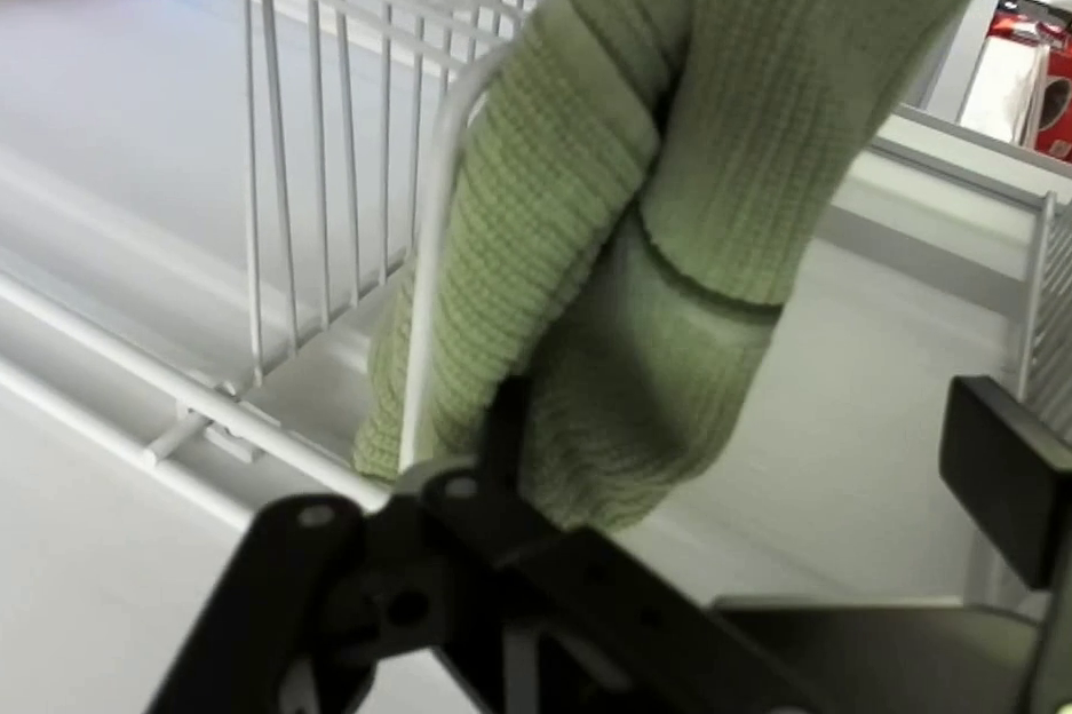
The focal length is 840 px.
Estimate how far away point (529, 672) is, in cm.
9.9
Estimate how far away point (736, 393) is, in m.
0.153
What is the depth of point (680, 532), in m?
0.229
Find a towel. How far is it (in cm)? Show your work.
Position in the image: (703, 77)
Opposite edges: (508, 60), (814, 229)
Size in pixels = √((814 - 508)² + (229 - 60)²) = 350 px
Actual size ≈ 5.5 cm
Distance = focal length × actual size / size in pixels = 840 × 5.5 / 350 = 13.2 cm
